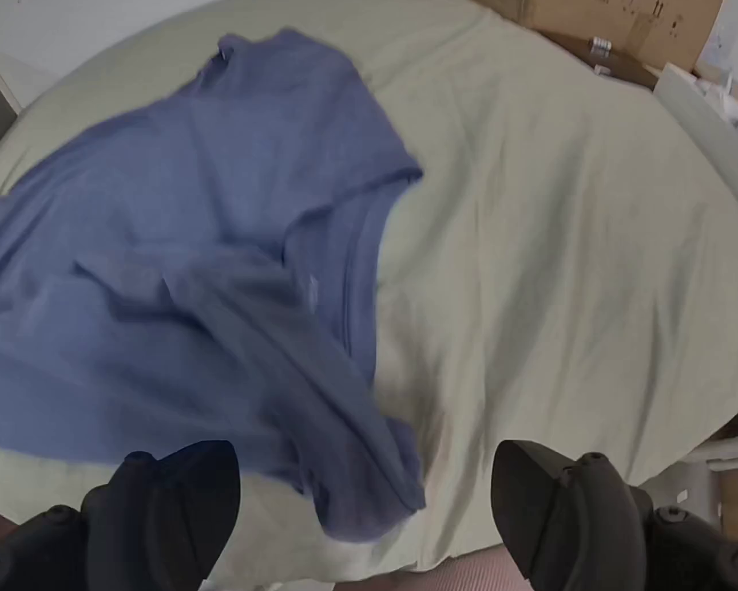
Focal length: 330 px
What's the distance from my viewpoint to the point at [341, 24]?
366 millimeters
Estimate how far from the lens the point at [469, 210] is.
198 millimeters
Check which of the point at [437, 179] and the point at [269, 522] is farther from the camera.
The point at [437, 179]
